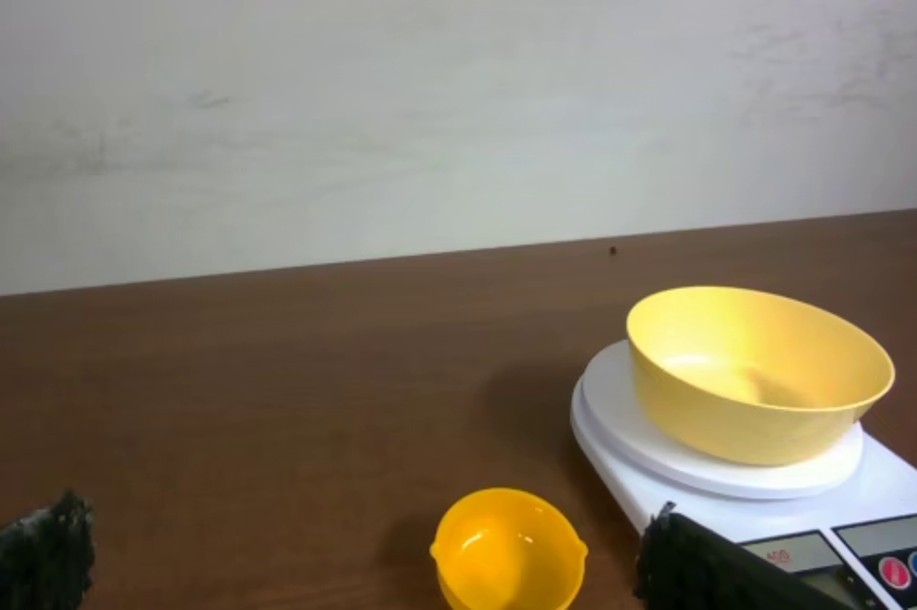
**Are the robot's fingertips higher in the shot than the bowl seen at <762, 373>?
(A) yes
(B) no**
(B) no

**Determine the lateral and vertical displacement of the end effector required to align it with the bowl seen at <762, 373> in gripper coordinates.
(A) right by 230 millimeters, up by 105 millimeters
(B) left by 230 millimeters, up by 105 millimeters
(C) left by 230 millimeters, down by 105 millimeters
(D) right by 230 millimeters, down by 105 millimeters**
(D) right by 230 millimeters, down by 105 millimeters

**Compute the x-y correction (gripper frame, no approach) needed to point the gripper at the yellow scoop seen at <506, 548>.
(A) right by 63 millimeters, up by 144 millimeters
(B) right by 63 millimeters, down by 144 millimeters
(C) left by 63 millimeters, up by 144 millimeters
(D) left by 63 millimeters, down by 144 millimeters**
(B) right by 63 millimeters, down by 144 millimeters

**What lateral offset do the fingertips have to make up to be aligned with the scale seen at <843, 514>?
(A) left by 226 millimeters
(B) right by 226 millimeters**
(B) right by 226 millimeters

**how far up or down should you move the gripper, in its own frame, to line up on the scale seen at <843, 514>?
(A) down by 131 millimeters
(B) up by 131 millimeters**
(A) down by 131 millimeters

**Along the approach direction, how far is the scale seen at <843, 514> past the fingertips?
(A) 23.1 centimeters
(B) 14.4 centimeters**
(B) 14.4 centimeters

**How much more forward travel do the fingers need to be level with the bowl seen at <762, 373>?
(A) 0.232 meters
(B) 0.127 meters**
(A) 0.232 meters

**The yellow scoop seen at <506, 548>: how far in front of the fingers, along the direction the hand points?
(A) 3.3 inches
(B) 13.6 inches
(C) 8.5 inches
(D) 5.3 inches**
(D) 5.3 inches

